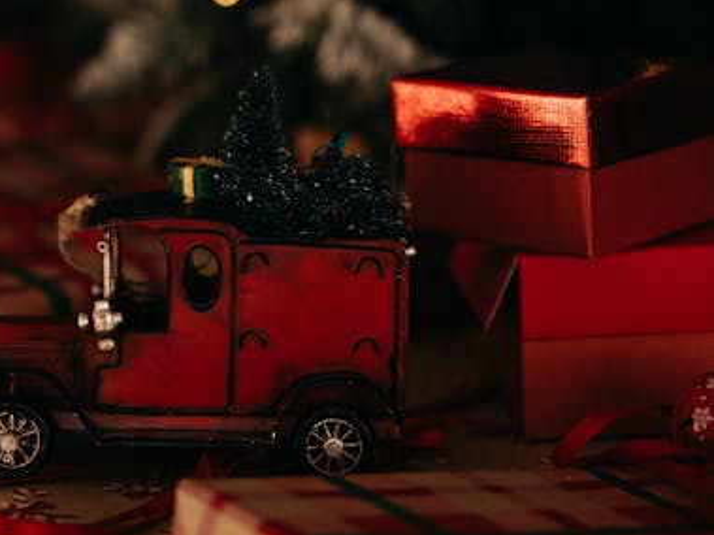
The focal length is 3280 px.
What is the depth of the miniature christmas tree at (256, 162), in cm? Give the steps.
Edges: (262, 67), (253, 234)
True size ≈ 5.8 cm
Apparent size = sqrt((262 - 253)^2 + (234 - 67)^2) = 167 px
Depth = focal length * true size / apparent size = 3280 * 5.8 / 167 = 113.9 cm
